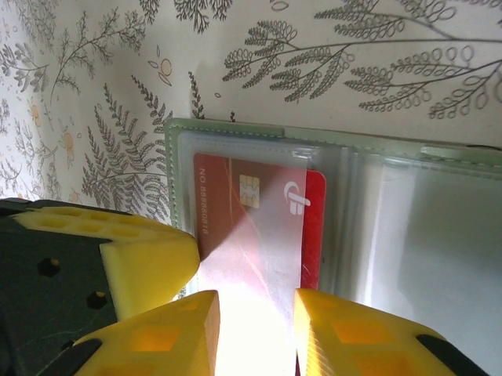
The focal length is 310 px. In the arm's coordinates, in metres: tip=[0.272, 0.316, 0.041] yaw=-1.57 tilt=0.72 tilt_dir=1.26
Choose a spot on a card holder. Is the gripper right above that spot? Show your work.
Card holder: pixel (412, 234)
Going straight down, the gripper lands at: (292, 277)
Gap right in the picture ~ 0.037 m
Gap up in the picture ~ 0.024 m
Picture right, in the arm's axes = (cos(yaw), sin(yaw)) = (cos(-1.57), sin(-1.57)) = (0.001, -1.000)
Picture up, in the arm's axes = (-sin(yaw), cos(yaw)) = (1.000, 0.001)
Move = gap right * picture right + gap up * picture up = 0.037 * (0.001, -1.000) + 0.024 * (1.000, 0.001) = (0.024, -0.037) m
Target = tip + move = (0.272, 0.316) + (0.024, -0.037) = (0.296, 0.279) m
Length of the move = sqrt(0.024**2 + (-0.037)**2) = 0.044 m
Lined up (within 0.02 m)? 0.044 >= 0.02, so no
